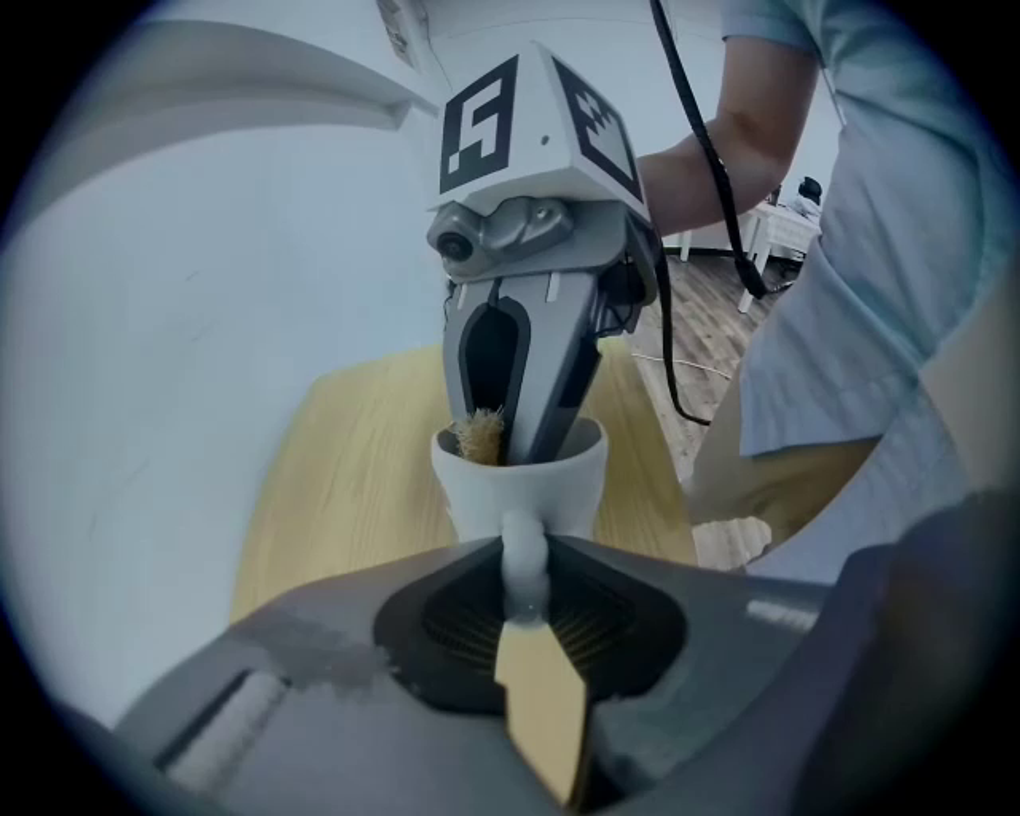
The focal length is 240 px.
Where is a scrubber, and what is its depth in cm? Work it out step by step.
Pixel: (478, 434)
Edge pixels: (456, 437), (502, 437)
Size in the image = 502 − 456 = 46 px
True size ≈ 2.1 cm
Depth = focal length × true size ÷ size in the image = 240 × 2.1 ÷ 46 = 11.0 cm
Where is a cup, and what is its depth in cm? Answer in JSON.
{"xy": [520, 475], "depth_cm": 10.7}
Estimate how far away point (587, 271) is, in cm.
8.1
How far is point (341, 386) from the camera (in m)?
0.391
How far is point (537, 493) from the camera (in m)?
0.108
